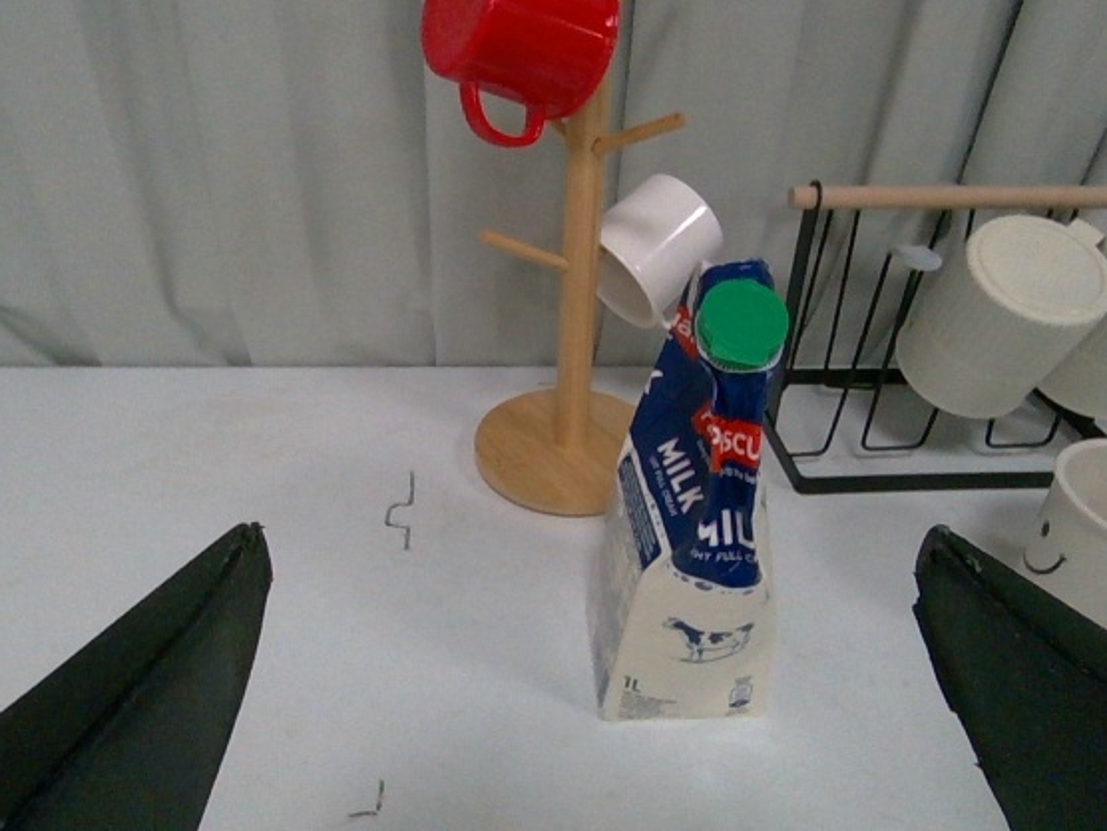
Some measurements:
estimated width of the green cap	29 mm
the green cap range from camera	266 mm
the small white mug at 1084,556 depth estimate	363 mm
